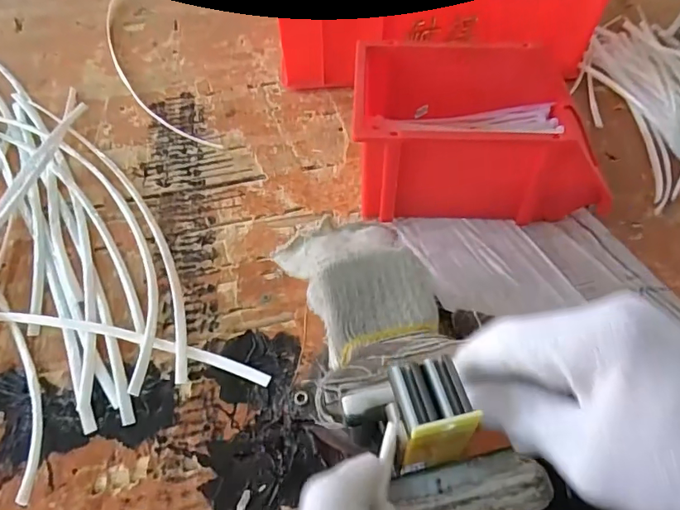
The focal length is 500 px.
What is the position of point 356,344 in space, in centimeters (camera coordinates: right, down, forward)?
(1.1, 5.6, 31.4)

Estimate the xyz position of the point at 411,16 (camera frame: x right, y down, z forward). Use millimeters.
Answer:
(85, -284, 591)

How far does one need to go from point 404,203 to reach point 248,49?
0.40m

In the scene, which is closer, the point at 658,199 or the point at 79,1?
the point at 658,199

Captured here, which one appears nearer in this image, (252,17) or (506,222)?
(506,222)

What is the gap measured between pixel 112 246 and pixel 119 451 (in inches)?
8.16

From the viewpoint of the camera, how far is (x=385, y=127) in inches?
22.87

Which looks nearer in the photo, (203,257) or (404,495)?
(404,495)

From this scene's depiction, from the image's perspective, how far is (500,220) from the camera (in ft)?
1.69

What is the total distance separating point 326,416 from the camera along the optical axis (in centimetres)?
28.6

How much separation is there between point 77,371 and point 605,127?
649 millimetres

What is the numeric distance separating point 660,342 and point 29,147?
0.65 meters

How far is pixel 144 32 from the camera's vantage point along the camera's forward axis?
753 millimetres

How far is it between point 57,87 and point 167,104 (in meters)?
0.17

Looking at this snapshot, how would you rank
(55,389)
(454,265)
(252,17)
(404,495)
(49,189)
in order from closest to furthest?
(404,495), (55,389), (454,265), (49,189), (252,17)

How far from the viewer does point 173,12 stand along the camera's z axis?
0.78m

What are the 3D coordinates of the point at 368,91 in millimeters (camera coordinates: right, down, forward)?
(32, -181, 552)

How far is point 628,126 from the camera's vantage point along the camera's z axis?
0.62m

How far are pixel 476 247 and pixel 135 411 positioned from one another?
34.2 centimetres

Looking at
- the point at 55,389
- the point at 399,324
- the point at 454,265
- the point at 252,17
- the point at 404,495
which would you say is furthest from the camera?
the point at 252,17

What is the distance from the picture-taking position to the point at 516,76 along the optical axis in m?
0.55

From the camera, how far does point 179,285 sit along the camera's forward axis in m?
0.47

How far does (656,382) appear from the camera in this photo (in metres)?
0.19
